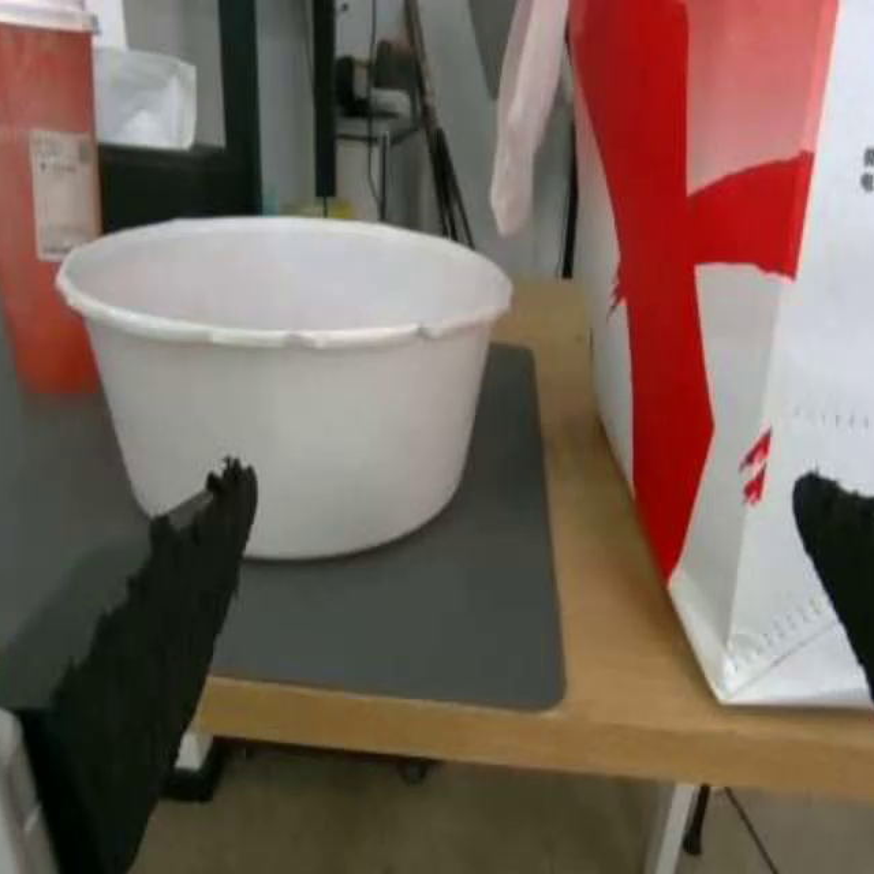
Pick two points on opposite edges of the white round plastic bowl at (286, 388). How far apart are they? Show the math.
Real span: about 17.9 cm
Edge pixels: (104, 388), (478, 388)
Apparent span = 478 - 104 = 374 px
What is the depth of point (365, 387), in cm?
28.8
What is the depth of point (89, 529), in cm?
34.6
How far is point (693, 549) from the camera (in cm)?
27.9
